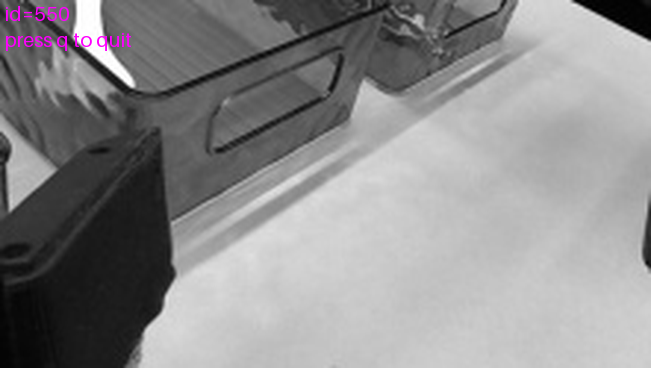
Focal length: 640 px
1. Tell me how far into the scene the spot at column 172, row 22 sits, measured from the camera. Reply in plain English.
The spot at column 172, row 22 sits about 395 millimetres away.
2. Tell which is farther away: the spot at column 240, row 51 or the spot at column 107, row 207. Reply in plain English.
The spot at column 240, row 51 is further.
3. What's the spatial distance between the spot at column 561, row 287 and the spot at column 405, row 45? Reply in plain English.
That's roughly 159 millimetres.
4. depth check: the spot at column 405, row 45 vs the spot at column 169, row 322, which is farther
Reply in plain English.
It's the spot at column 405, row 45.
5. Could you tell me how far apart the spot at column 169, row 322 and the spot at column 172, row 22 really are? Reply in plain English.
About 213 millimetres.
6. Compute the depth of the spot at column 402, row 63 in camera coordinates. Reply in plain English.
The camera is 378 millimetres from the spot at column 402, row 63.
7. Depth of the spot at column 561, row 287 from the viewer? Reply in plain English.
About 307 millimetres from the camera.
